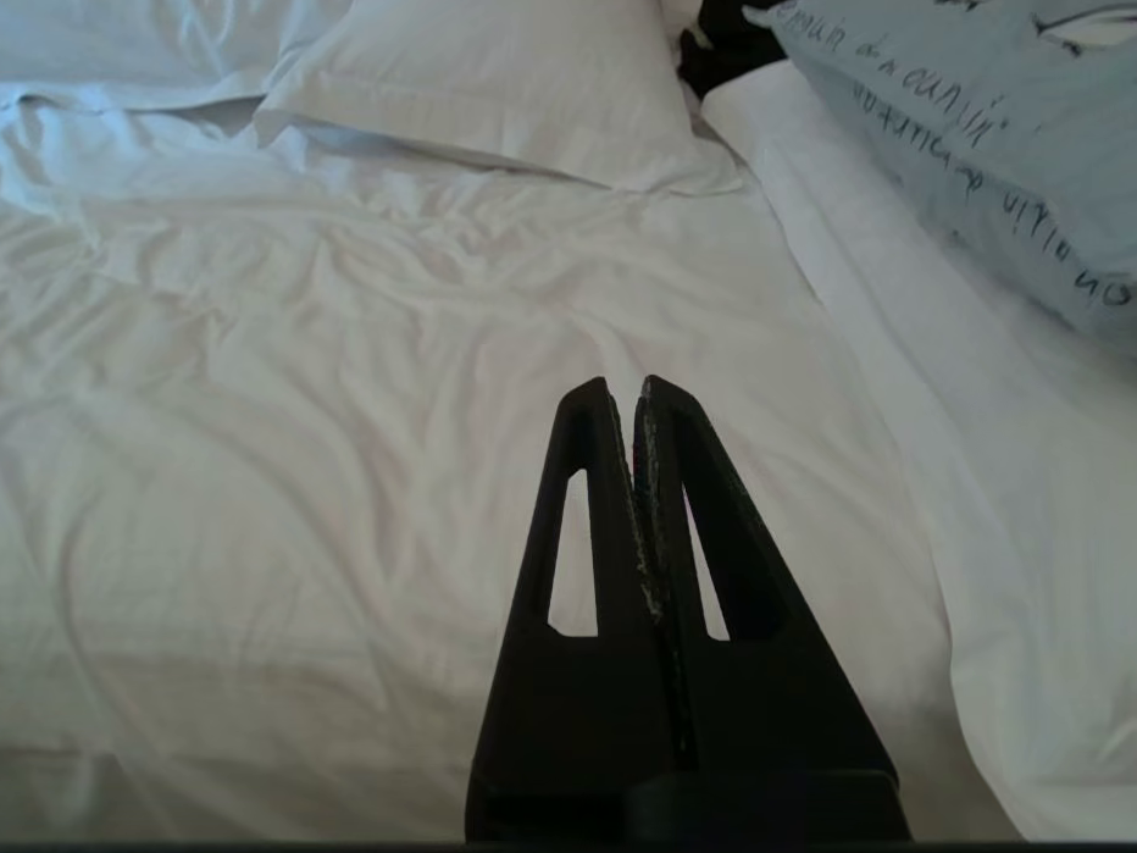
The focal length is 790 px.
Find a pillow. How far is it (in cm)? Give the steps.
Pixel: (509, 76)
Endpoints: (286, 70), (682, 94)
Apparent span = sqrt((682 - 286)^2 + (94 - 70)^2) = 397 px
Real span: about 40.1 cm
Distance from the camera = focal length * real span / apparent span = 790 * 40.1 / 397 = 79.8 cm
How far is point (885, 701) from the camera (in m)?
0.385
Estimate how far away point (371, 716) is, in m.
0.389
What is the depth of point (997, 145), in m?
0.424
